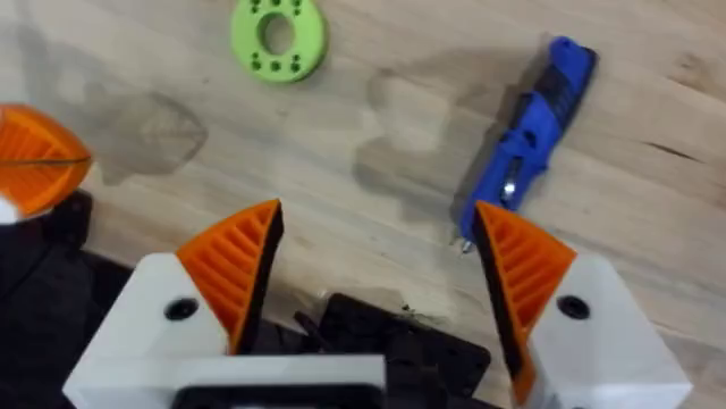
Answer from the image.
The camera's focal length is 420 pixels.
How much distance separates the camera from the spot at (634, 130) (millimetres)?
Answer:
about 401 millimetres
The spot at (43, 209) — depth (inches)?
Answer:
about 11.7 inches
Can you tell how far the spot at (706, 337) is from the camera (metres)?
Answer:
about 0.456 metres
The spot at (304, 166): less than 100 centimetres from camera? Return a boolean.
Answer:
true
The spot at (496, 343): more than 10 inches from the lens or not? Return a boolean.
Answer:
true
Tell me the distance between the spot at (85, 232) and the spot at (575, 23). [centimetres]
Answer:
about 56.6 centimetres
